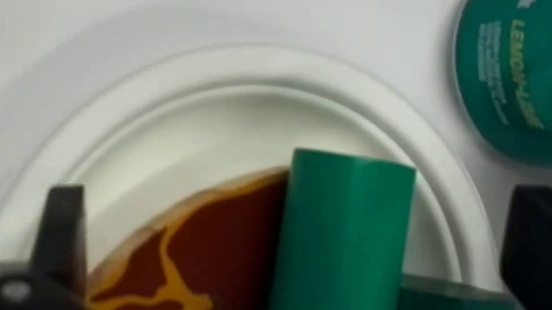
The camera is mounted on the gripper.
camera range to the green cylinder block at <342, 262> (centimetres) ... 19
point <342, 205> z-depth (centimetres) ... 19
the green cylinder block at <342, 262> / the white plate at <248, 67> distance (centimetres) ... 5
